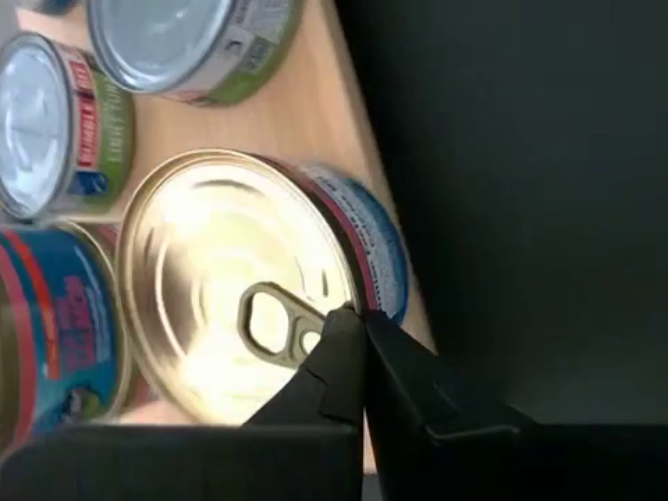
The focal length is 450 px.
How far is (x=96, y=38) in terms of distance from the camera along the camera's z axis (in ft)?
0.56

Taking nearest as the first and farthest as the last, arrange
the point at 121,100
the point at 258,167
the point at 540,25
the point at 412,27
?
1. the point at 258,167
2. the point at 540,25
3. the point at 412,27
4. the point at 121,100

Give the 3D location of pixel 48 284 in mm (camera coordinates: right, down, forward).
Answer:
(-94, 11, 145)

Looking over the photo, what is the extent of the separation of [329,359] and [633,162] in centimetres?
13.3

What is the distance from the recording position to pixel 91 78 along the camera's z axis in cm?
20.1

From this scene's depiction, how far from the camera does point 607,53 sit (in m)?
0.15

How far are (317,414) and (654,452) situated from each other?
3.7 cm

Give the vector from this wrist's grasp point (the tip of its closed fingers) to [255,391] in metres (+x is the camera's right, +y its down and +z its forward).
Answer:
(-0.031, 0.021, 0.021)

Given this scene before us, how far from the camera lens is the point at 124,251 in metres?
0.15

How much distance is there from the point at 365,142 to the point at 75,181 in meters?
0.14

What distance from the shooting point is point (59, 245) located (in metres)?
0.16

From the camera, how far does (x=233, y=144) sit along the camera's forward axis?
18.1 centimetres

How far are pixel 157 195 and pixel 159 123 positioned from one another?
0.280 ft

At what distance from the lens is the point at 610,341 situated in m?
0.16

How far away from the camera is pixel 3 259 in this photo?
0.463 feet

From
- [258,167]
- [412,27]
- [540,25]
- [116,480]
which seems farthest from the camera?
[412,27]

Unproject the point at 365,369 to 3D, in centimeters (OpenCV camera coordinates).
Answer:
(0.5, 2.0, 7.8)

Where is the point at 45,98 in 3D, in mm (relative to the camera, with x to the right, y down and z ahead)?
(-129, -68, 197)

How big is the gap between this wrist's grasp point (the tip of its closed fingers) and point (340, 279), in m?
0.01

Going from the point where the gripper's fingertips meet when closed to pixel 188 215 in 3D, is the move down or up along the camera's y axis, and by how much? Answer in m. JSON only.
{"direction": "up", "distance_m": 0.031}

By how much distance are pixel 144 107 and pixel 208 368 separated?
0.13m

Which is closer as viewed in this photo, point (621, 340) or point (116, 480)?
point (116, 480)

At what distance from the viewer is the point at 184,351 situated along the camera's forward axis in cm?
14.5

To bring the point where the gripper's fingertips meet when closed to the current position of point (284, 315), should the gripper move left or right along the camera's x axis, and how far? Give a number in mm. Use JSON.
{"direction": "left", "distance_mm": 21}

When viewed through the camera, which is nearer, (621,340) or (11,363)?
(11,363)

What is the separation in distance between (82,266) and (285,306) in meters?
0.08

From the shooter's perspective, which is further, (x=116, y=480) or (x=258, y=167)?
(x=258, y=167)
